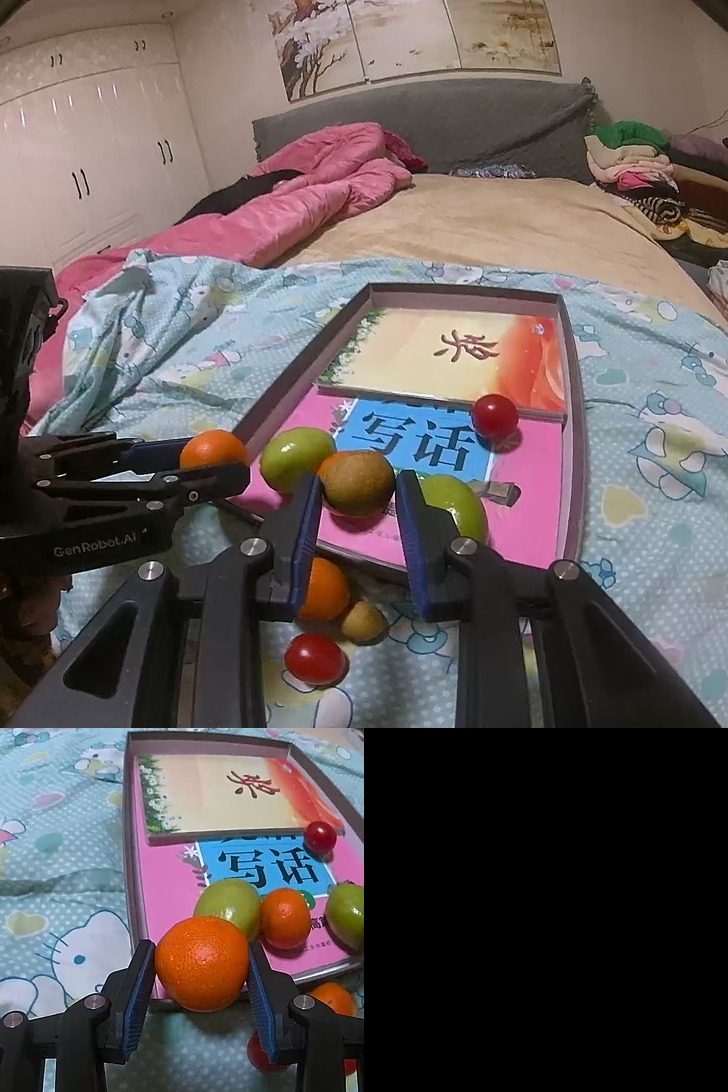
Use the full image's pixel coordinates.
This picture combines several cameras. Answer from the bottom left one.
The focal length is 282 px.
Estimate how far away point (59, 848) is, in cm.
18.5
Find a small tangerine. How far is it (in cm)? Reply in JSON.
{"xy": [285, 918], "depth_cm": 16.0}
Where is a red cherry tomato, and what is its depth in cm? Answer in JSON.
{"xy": [320, 836], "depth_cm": 22.9}
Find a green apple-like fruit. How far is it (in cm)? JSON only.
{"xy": [229, 904], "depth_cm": 15.2}
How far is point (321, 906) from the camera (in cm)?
20.7
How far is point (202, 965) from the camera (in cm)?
9.8
